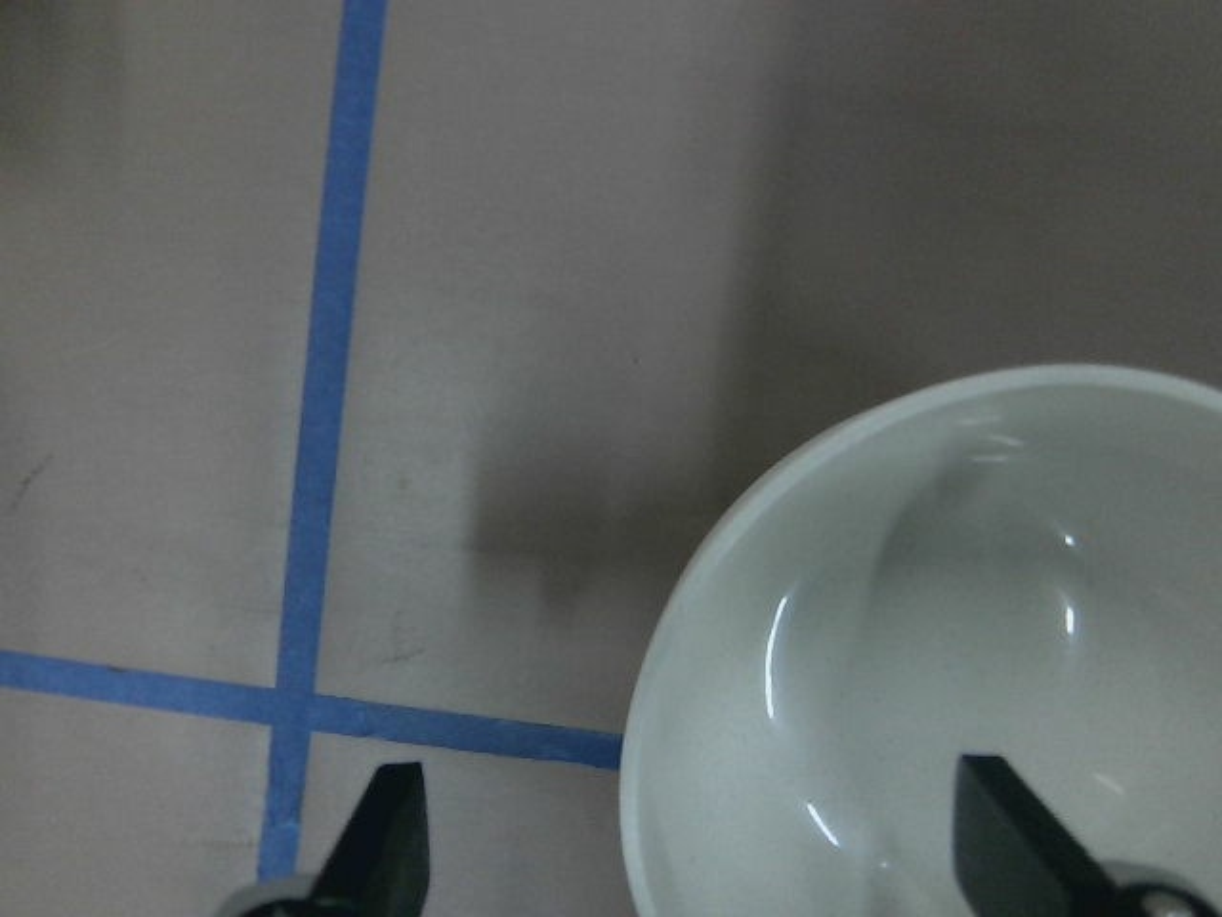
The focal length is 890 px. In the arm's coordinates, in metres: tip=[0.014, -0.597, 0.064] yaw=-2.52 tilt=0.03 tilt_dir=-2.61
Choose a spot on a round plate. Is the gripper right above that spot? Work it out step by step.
Round plate: at (982, 568)
Where the gripper would land: (658, 658)
Gap right in the image ≈ 0.081 m
Gap up in the image ≈ 0.022 m
Image right, in the arm's axes = (cos(yaw), sin(yaw)) = (cos(-2.52), sin(-2.52)) = (-0.813, -0.582)
Image up, in the arm's axes = (-sin(yaw), cos(yaw)) = (0.582, -0.813)
Move = gap right × image right + gap up × image up = 0.081 × (-0.813, -0.582) + 0.022 × (0.582, -0.813) = (-0.053, -0.065) m
Goal = tip + move = (0.014, -0.597) + (-0.053, -0.065) = (-0.039, -0.662) m
Length of the move = √((-0.053)² + (-0.065)²) = 0.084 m
Lined up (within 0.02 m)? 0.084 ≥ 0.02, so no
